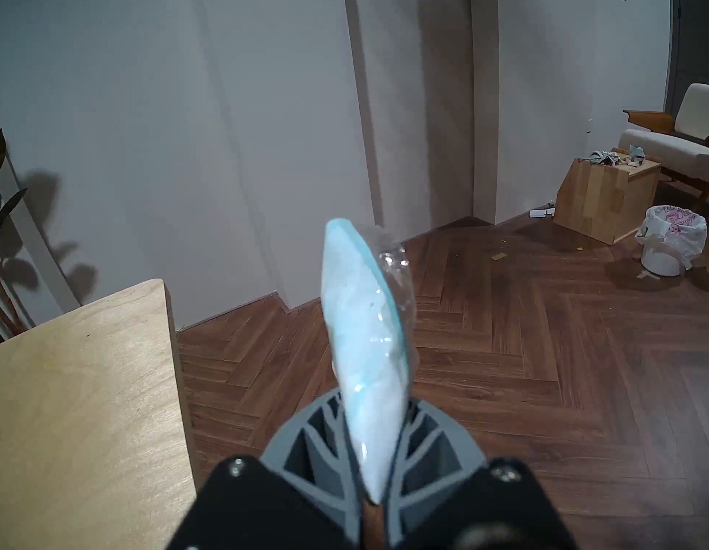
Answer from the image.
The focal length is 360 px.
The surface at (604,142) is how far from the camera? Roughly 265.3cm from the viewpoint.
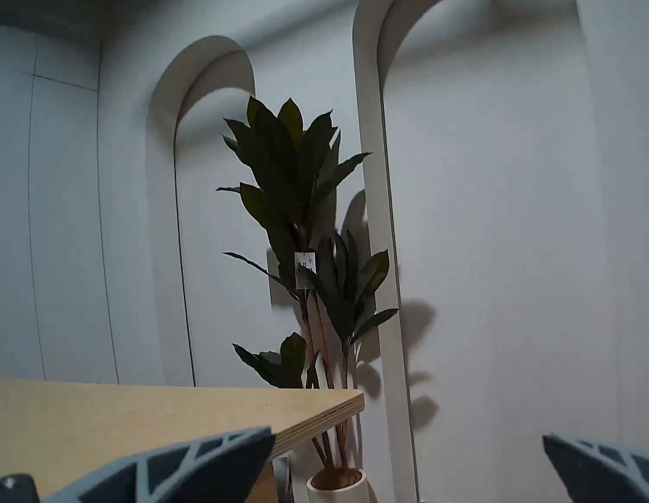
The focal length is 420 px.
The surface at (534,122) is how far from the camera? Roughly 140.3cm from the viewpoint.
